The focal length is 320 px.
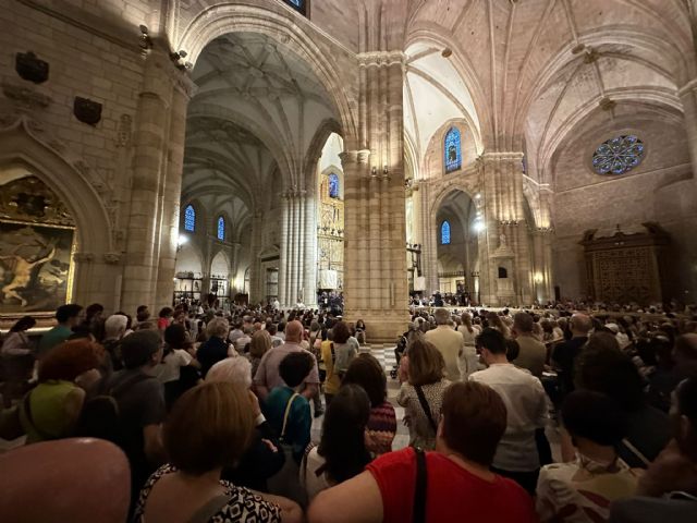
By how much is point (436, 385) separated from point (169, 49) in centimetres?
932

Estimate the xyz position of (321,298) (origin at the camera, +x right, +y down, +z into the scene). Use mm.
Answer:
(-1591, 2175, 19125)

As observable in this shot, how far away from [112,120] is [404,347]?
780 cm

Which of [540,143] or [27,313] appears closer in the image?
[27,313]

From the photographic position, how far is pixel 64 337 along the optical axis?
379 centimetres

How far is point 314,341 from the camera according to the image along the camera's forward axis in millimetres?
5719

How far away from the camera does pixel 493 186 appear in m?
19.2

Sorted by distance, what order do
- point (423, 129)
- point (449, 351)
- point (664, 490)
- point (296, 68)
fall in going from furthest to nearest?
point (423, 129) > point (296, 68) > point (449, 351) > point (664, 490)

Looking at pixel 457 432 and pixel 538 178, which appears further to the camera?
pixel 538 178

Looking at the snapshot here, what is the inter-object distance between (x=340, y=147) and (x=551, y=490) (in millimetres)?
25866

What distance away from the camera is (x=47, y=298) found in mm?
6223

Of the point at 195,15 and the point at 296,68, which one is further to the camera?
the point at 296,68

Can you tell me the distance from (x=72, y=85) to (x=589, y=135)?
3174 centimetres

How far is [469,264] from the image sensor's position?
32344 millimetres

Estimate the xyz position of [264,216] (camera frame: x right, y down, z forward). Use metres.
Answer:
(-6.41, -3.43, 24.38)

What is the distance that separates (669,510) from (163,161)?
8896mm

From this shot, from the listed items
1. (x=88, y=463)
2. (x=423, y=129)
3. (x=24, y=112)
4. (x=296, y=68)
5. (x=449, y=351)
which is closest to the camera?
(x=88, y=463)

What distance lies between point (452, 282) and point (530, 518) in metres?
34.9

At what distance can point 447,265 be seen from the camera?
3469cm

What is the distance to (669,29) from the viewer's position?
14.8m

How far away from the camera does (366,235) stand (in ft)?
37.4

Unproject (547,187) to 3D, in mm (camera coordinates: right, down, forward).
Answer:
(15907, -5883, 25672)

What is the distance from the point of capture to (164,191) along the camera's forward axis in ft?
24.9
